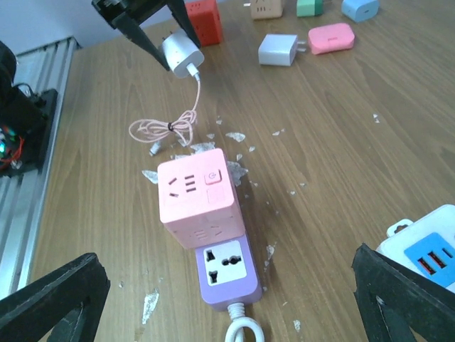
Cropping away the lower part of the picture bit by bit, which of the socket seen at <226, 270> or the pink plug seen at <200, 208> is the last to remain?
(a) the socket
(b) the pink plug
b
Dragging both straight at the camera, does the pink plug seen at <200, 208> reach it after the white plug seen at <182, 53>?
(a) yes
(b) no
b
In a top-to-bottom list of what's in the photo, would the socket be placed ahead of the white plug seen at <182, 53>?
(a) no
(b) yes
a
